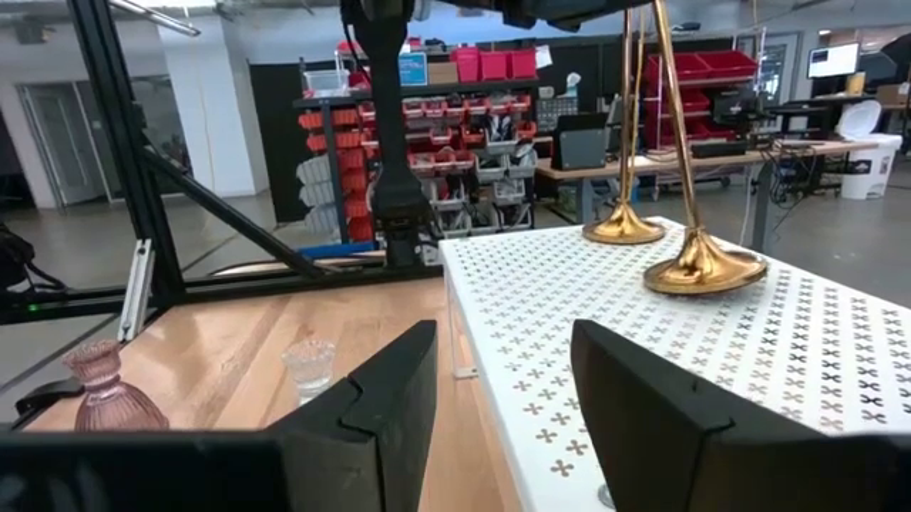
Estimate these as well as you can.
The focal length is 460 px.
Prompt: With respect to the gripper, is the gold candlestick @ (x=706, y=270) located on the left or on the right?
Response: right

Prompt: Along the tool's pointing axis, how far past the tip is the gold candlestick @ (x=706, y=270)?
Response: 15.4 cm

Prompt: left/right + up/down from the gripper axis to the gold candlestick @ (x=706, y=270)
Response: 13.6 cm to the right, then 4.6 cm down

